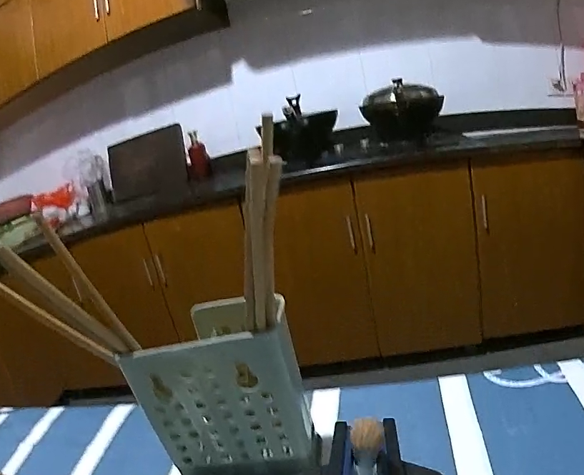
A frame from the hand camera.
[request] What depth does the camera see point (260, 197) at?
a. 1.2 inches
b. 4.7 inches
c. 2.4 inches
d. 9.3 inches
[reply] d
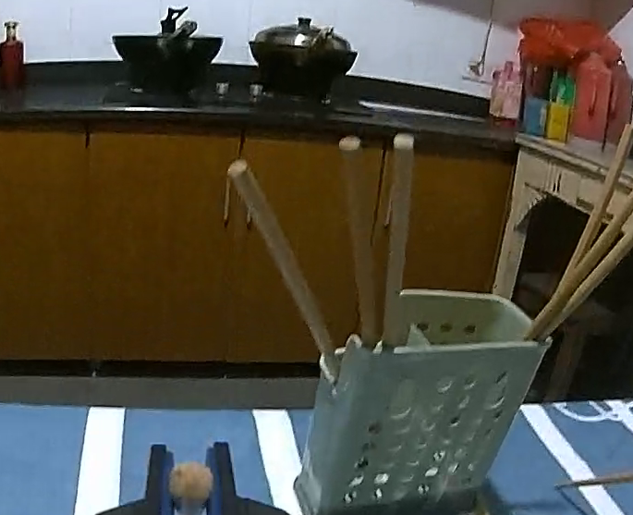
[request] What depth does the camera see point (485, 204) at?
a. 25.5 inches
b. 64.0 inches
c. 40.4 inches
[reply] b
